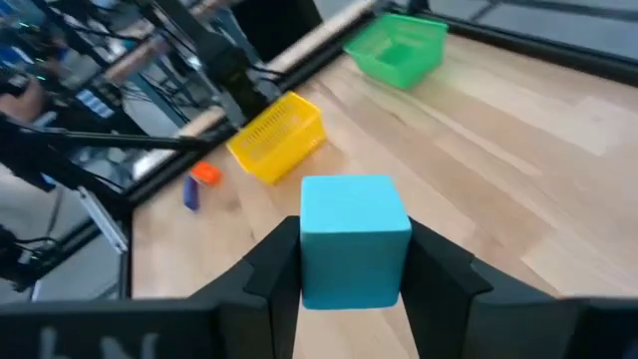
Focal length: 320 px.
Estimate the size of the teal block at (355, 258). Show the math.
Real size ≈ 4.2 cm
Edges: (355, 176), (355, 308)
Size in pixels = 308 - 176 = 132 px
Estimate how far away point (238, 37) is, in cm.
207.0
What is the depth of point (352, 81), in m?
0.62
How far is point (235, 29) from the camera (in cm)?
200.8
